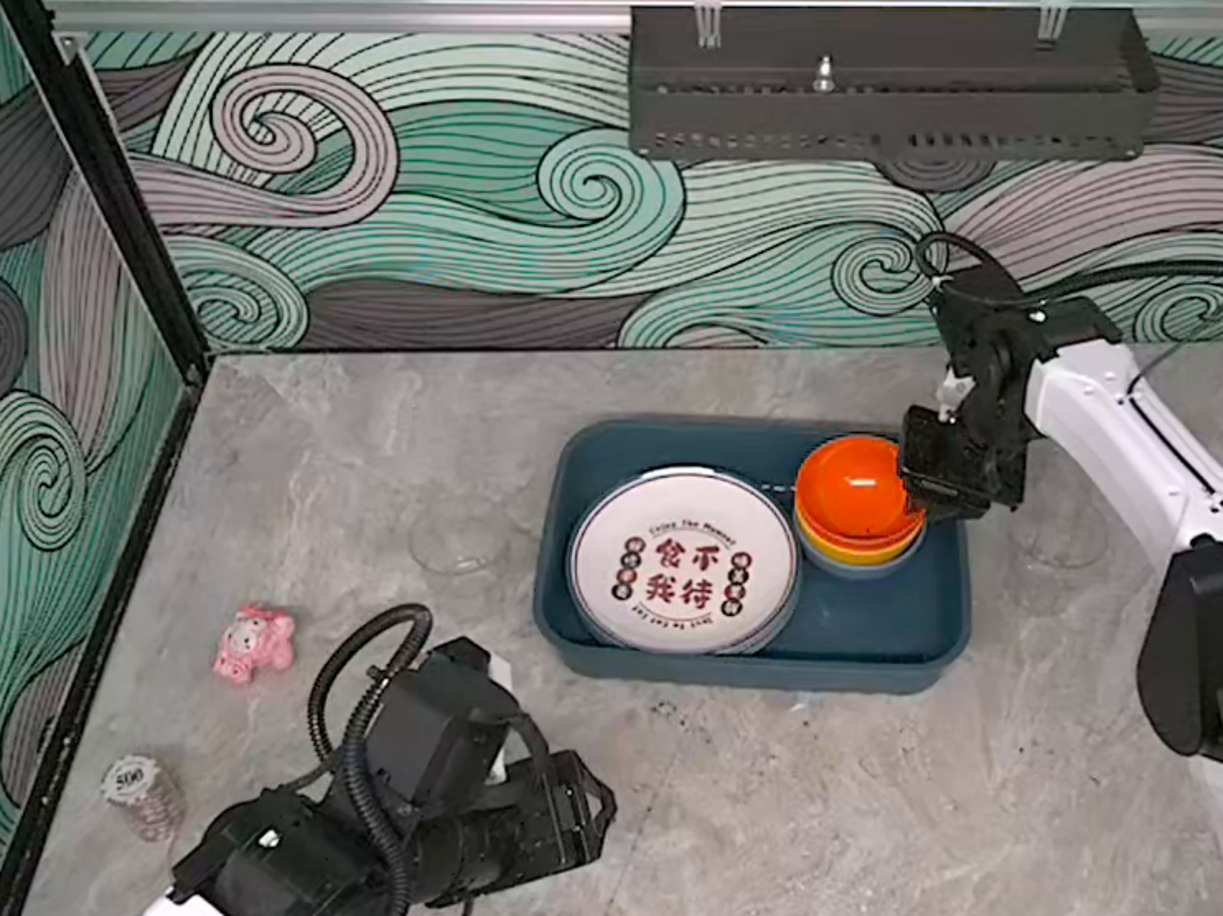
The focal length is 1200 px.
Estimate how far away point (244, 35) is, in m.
1.02
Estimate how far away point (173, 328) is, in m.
1.23
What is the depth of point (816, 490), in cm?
103.6
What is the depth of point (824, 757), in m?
0.96
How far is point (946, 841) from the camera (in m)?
0.91
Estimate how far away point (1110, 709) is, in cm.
98.8
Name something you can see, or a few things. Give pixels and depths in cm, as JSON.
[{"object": "white plate red circle characters", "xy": [689, 560], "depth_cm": 104.4}, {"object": "blue bowl", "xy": [826, 564], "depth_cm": 103.0}, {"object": "clear drinking glass", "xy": [463, 547], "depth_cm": 105.3}, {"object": "yellow bowl", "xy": [843, 560], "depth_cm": 103.0}, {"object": "teal plastic bin", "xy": [670, 547], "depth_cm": 105.7}, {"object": "small pink toy", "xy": [259, 636], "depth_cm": 98.5}]
